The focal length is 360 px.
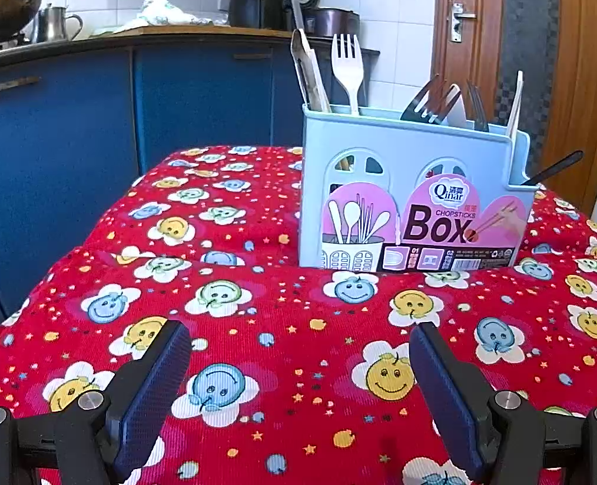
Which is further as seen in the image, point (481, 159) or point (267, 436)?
point (481, 159)

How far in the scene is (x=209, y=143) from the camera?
861 millimetres

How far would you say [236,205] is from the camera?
0.35 m

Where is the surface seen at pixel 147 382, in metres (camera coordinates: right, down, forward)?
(-0.037, 0.035, 0.079)

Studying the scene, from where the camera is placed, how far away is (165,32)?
23.65 inches

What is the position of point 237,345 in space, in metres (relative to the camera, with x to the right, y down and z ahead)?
(-0.033, 0.055, 0.188)

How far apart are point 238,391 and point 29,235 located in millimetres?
589

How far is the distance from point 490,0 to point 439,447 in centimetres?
163.7

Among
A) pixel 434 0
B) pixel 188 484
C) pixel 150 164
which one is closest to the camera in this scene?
pixel 188 484

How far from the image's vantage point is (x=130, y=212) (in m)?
0.33

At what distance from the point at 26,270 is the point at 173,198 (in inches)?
16.95

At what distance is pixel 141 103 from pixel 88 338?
61.0 centimetres

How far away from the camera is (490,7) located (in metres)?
1.12

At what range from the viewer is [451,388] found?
7.8cm

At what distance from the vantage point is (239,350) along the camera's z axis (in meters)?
0.18

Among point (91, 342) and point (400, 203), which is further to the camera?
point (400, 203)

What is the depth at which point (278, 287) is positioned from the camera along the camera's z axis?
23.4cm
